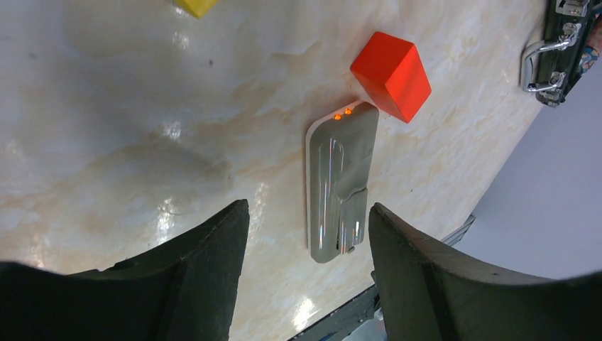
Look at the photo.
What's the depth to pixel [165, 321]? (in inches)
2.5 in
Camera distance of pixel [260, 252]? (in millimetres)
210 mm
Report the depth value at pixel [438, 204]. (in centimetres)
45.9 cm
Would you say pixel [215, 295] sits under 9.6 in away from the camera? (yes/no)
Yes
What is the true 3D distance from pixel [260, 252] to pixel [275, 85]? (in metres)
0.119 m
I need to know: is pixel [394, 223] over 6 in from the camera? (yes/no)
No
